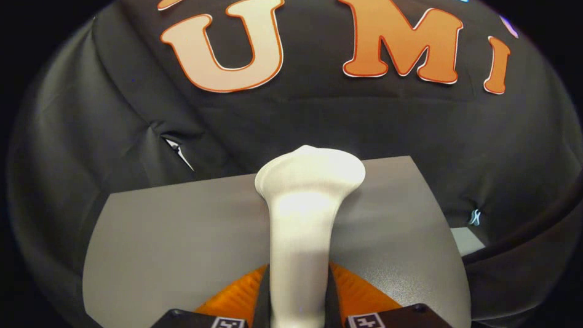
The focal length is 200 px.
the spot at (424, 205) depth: 18 cm.
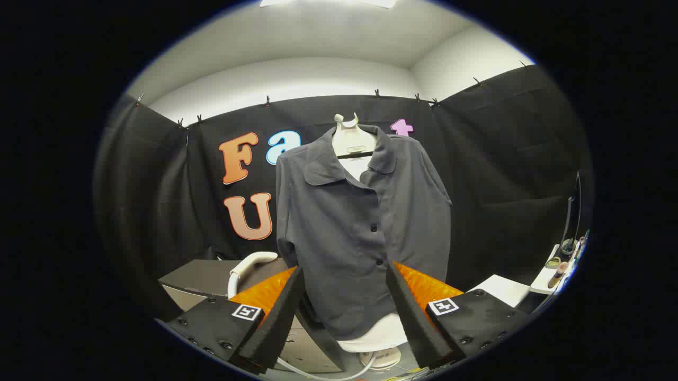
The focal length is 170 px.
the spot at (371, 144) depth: 45 cm.
